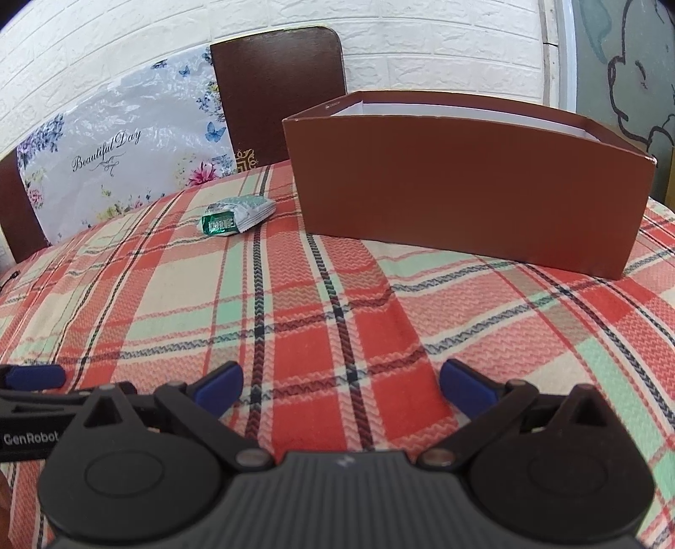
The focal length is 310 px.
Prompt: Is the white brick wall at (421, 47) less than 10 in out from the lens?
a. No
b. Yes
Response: a. No

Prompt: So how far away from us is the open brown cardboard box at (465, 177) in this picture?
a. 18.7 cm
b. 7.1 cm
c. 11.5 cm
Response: a. 18.7 cm

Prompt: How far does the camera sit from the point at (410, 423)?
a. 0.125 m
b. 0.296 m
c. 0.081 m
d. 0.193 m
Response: a. 0.125 m

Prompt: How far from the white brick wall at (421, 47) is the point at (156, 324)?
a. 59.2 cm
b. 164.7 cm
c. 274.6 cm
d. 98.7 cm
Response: a. 59.2 cm

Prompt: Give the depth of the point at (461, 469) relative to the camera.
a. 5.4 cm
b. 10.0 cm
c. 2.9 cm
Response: a. 5.4 cm

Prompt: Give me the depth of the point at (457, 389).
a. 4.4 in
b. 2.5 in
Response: a. 4.4 in

